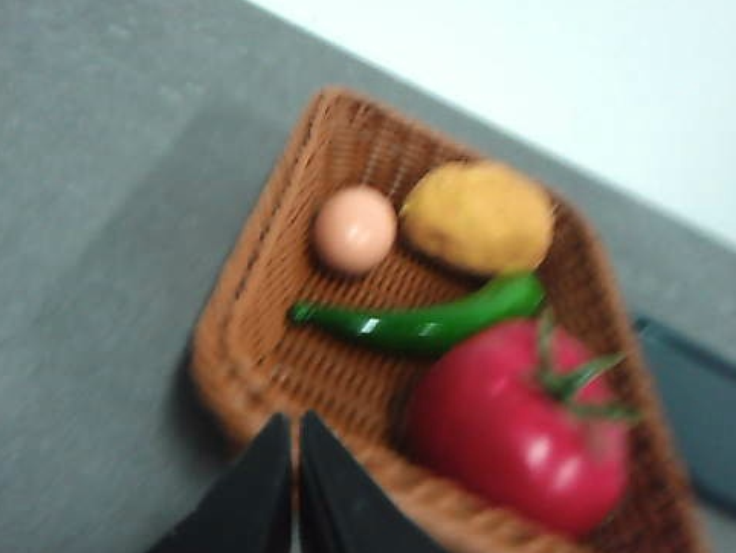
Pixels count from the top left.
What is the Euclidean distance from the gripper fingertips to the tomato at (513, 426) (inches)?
5.4
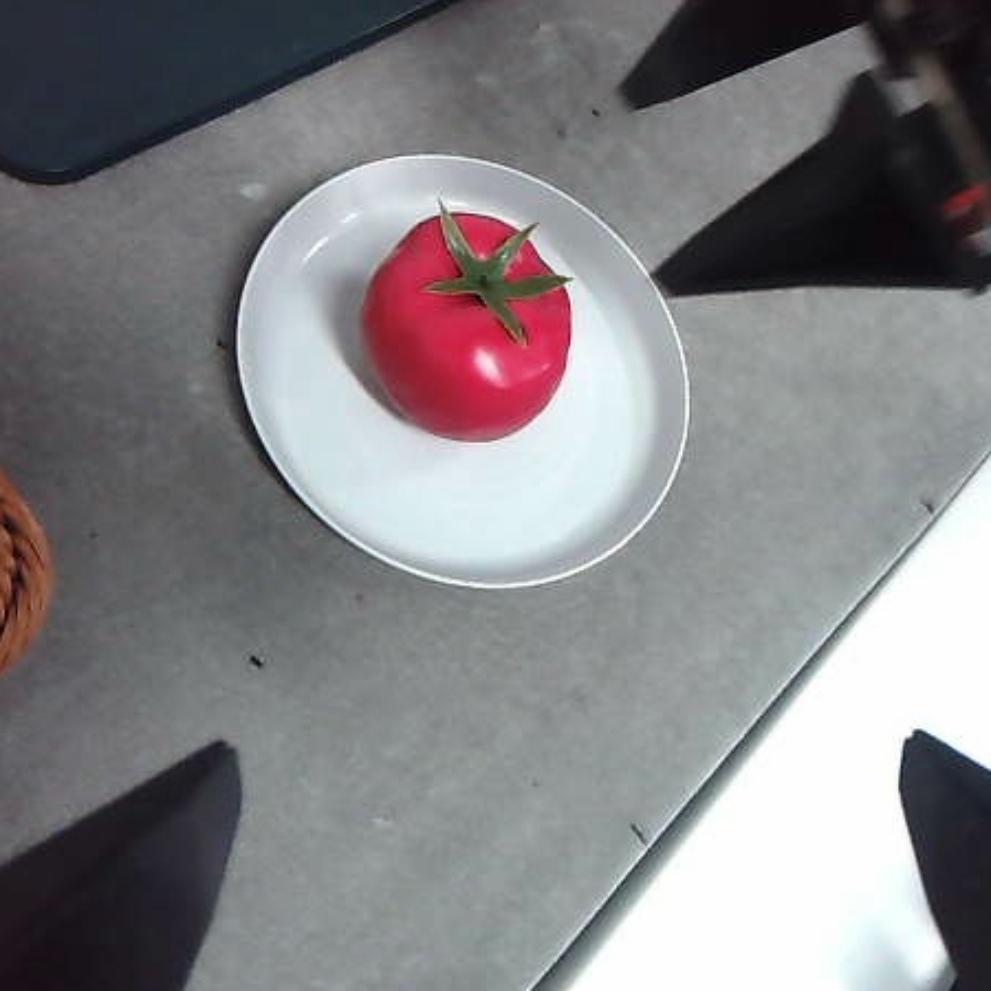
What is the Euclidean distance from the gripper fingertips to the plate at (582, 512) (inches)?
11.7
